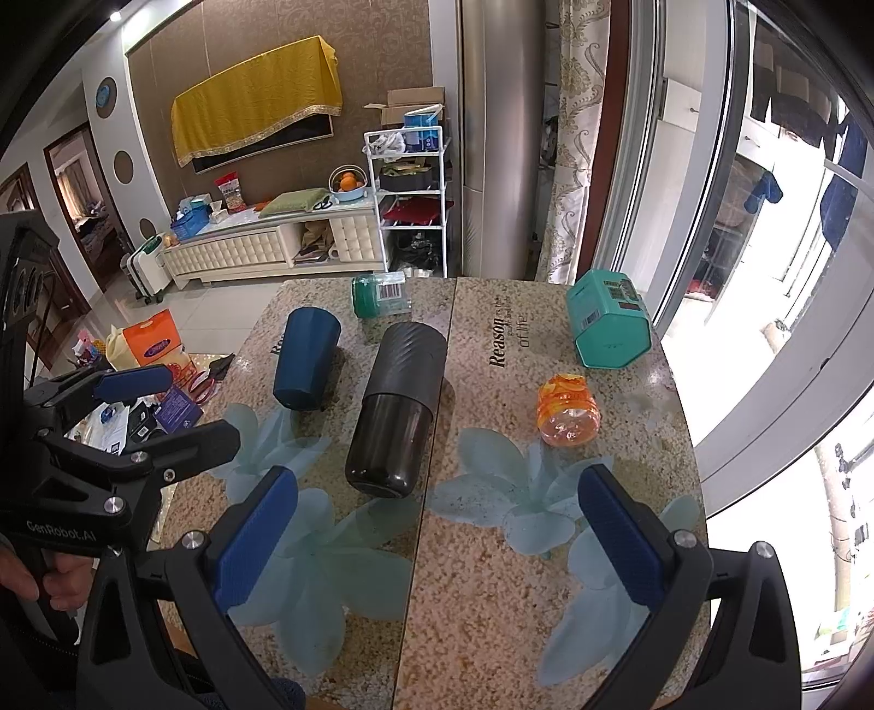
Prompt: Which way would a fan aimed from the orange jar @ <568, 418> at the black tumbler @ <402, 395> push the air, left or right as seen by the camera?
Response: left

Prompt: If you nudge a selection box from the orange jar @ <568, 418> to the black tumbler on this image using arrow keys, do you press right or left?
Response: left

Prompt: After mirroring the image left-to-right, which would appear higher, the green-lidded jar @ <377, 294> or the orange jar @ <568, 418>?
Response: the green-lidded jar

